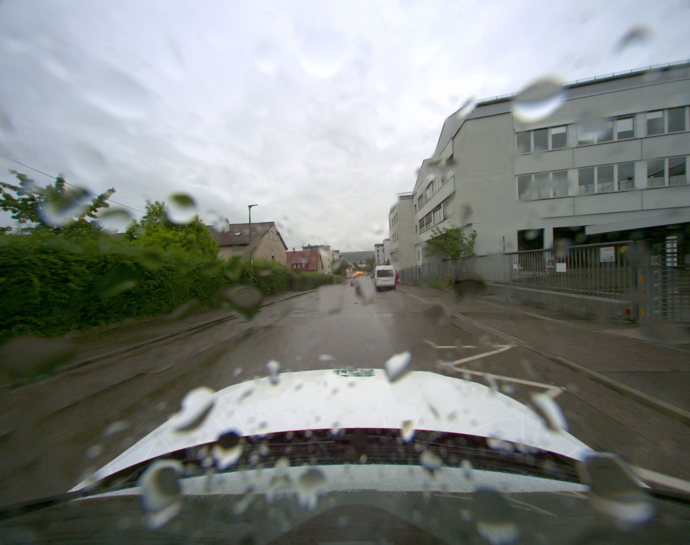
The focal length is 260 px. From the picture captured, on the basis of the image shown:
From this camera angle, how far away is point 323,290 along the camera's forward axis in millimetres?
31657

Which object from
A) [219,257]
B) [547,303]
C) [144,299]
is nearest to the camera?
[144,299]

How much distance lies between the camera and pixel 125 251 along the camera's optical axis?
7.90 meters

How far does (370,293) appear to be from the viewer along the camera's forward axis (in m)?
19.7

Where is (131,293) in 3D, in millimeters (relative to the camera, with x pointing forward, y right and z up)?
(8131, -6862, -703)

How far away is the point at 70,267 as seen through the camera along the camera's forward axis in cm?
639

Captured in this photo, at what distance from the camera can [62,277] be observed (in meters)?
6.24

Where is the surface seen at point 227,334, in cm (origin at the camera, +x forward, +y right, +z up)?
(721, -341, -176)

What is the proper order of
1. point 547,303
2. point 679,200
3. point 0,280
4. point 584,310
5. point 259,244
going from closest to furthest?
point 0,280, point 584,310, point 547,303, point 679,200, point 259,244

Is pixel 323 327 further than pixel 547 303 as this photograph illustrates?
No

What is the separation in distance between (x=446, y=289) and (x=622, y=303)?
10982 mm

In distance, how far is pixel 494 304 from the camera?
36.8 ft

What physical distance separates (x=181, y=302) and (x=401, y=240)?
38837mm

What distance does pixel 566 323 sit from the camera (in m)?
7.15

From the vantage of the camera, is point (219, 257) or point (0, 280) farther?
point (219, 257)

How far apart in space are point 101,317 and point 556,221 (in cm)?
2520

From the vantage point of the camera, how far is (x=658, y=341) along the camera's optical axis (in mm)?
5014

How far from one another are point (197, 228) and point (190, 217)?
650 millimetres

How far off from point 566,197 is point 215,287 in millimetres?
23559

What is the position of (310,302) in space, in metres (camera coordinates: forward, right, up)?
(15.17, -2.32, -1.83)

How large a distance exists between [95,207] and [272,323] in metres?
7.99

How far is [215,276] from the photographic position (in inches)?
500

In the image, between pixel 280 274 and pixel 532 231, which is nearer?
pixel 280 274
